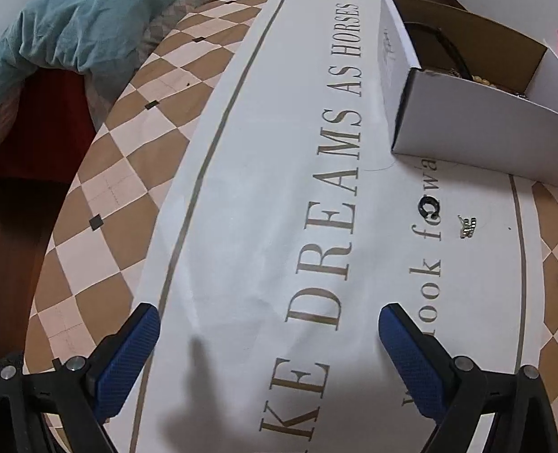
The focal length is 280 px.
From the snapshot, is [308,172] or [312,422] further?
[308,172]

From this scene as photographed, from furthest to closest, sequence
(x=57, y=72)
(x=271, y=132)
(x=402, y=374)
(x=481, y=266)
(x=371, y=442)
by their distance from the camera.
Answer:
(x=57, y=72) → (x=271, y=132) → (x=481, y=266) → (x=371, y=442) → (x=402, y=374)

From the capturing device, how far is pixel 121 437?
0.12 meters

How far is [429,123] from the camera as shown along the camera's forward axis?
0.14 m

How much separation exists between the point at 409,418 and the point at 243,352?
100 millimetres

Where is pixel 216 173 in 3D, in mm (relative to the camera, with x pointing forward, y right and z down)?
(181, -42, -36)

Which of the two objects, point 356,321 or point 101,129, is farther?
point 101,129

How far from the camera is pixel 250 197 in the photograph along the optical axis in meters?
0.17

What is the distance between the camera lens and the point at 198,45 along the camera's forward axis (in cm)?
26.0

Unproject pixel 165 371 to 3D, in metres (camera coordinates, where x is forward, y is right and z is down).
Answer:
(0.134, -0.065, 0.085)

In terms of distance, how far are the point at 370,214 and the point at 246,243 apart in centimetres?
7.5

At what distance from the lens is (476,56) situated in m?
0.17

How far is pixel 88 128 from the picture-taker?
35.0 cm

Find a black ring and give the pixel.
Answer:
[429,207]

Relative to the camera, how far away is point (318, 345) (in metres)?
0.13

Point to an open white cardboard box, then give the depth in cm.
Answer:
(490,123), 11.7 cm

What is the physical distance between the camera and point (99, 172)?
0.660 feet

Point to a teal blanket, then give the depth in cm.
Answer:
(86, 33), 21.6 cm

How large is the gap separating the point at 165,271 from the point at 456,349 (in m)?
0.18

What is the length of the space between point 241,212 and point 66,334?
163 mm
